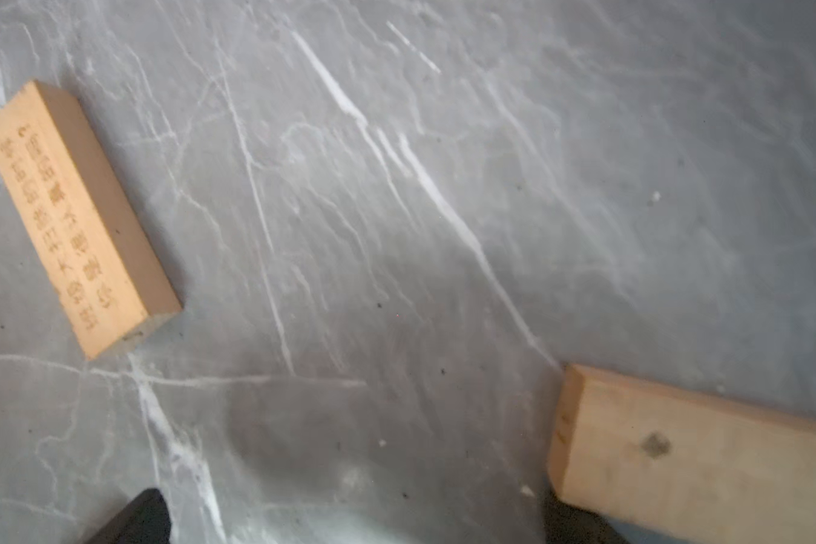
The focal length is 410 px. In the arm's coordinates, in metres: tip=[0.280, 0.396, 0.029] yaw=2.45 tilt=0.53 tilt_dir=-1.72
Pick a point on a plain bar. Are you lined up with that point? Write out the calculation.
Plain bar: pixel (749, 486)
Going straight down, the gripper lands at: (366, 477)
Offset right in the picture ≈ 0.078 m
Offset up in the picture ≈ 0.014 m (measured in the arm's xy plane; from this camera angle, the point appears below the landing spot)
Picture right, in the arm's axes = (cos(yaw), sin(yaw)) = (cos(2.45), sin(2.45)) = (-0.770, 0.638)
Picture up, in the arm's axes = (-sin(yaw), cos(yaw)) = (-0.638, -0.770)
Move = offset right · picture right + offset up · picture up = 0.078 · (-0.770, 0.638) + 0.014 · (-0.638, -0.770) = (-0.069, 0.039) m
Goal = tip + move = (0.280, 0.396) + (-0.069, 0.039) = (0.211, 0.435) m
Length of the move = √((-0.069)² + 0.039²) = 0.079 m
Lined up (within 0.02 m)? 0.079 ≥ 0.02, so no
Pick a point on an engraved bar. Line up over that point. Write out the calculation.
Engraved bar: pixel (78, 218)
Going straight down, the gripper lands at: (366, 477)
Offset right in the picture ≈ -0.079 m
Offset up in the picture ≈ 0.066 m
Picture right, in the arm's axes = (cos(yaw), sin(yaw)) = (cos(2.45), sin(2.45)) = (-0.770, 0.638)
Picture up, in the arm's axes = (-sin(yaw), cos(yaw)) = (-0.638, -0.770)
Move = offset right · picture right + offset up · picture up = -0.079 · (-0.770, 0.638) + 0.066 · (-0.638, -0.770) = (0.019, -0.101) m
Goal = tip + move = (0.280, 0.396) + (0.019, -0.101) = (0.299, 0.295) m
Length of the move = √(0.019² + (-0.101)²) = 0.103 m
Already lined up (within 0.02 m)? 0.103 ≥ 0.02, so no
